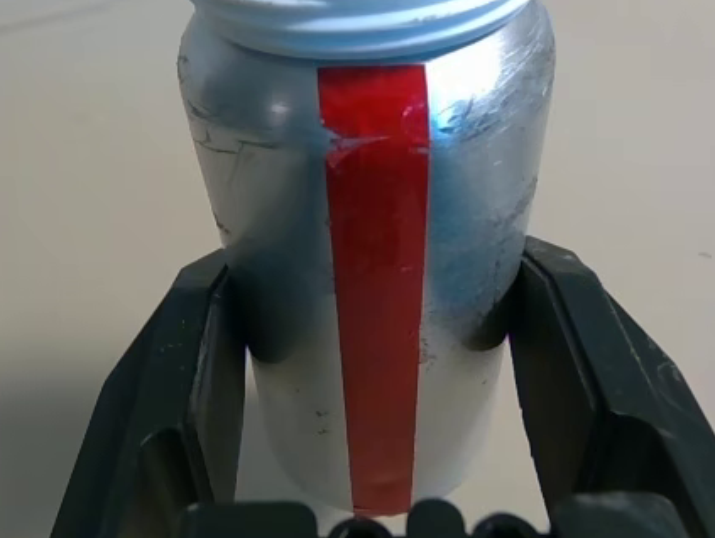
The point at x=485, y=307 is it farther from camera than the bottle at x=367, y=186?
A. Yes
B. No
A
